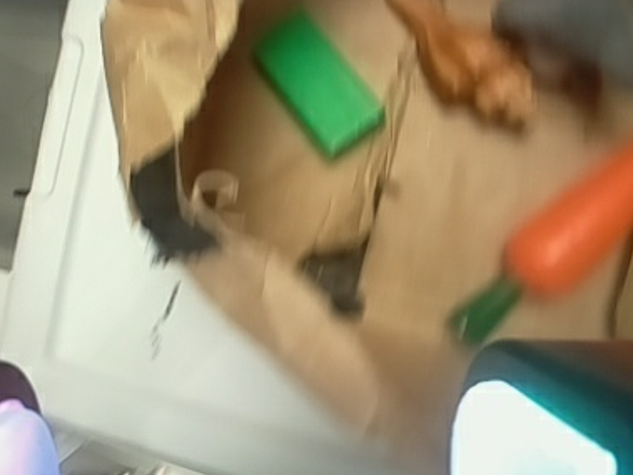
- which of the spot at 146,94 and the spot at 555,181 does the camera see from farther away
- The spot at 555,181.
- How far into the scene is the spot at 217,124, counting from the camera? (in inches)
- 9.9 inches.
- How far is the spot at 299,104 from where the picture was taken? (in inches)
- 9.4 inches.
